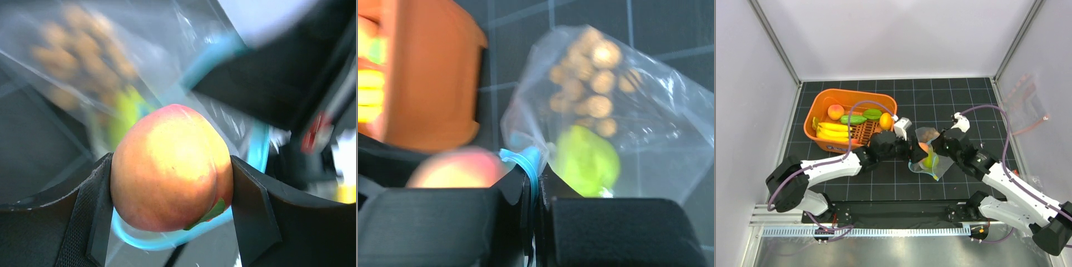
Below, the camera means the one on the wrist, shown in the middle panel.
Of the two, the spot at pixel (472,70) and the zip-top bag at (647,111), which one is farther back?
The spot at pixel (472,70).
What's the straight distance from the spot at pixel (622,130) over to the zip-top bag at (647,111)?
3.6 centimeters.
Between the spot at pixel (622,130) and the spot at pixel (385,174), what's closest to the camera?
The spot at pixel (385,174).
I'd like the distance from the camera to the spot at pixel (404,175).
18.2 centimeters.
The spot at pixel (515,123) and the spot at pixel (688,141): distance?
22.8 centimeters.
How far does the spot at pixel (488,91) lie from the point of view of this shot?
36.7 centimeters.
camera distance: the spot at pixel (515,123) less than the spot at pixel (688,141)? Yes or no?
No.
